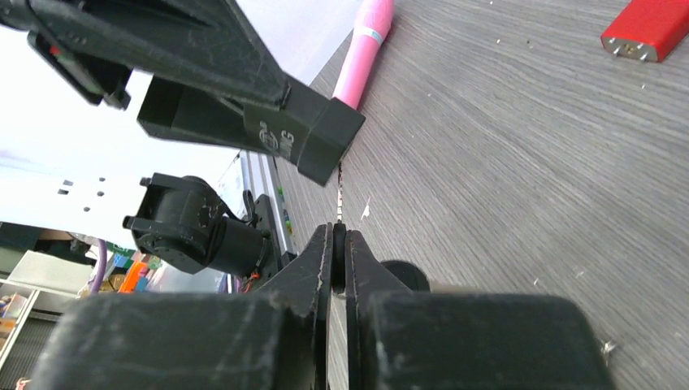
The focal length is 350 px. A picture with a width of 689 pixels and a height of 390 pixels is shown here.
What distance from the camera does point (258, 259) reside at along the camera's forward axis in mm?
413

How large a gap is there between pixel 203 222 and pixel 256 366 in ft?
1.160

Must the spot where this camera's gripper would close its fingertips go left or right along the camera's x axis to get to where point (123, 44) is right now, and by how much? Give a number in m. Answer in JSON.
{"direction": "left", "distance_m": 0.072}

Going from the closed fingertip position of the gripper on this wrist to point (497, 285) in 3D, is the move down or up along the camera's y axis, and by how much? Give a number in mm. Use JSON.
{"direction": "down", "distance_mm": 38}

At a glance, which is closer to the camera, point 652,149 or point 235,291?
point 652,149

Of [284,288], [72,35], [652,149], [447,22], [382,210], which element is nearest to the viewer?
[284,288]

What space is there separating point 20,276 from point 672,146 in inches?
182.93

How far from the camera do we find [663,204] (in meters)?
0.171

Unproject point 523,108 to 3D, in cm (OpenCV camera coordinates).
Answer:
(12.9, -6.4, 25.4)

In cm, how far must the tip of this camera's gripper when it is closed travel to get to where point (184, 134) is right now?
10.3

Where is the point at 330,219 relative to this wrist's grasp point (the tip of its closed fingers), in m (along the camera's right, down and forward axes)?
(-0.014, 0.008, 0.227)

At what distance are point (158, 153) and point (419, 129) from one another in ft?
1.714

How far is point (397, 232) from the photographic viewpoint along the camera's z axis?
0.296 metres

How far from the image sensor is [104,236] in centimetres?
33.5

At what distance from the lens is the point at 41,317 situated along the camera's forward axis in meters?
3.438

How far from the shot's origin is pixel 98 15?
123 mm

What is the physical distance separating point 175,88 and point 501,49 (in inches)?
10.04

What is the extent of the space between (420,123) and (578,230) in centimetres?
17.3

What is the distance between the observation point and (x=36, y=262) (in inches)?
134.79

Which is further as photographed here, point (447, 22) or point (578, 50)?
point (447, 22)

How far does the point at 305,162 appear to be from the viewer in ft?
0.501

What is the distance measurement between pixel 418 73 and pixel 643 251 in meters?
0.260

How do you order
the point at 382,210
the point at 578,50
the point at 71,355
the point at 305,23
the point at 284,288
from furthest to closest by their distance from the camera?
the point at 305,23, the point at 382,210, the point at 578,50, the point at 284,288, the point at 71,355

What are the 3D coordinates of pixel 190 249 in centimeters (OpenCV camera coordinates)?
(-15.8, 5.4, 35.4)

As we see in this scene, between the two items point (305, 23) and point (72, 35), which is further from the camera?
point (305, 23)

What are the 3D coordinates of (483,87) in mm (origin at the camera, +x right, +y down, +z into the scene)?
(114, -91, 291)

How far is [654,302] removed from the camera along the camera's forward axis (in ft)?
0.521
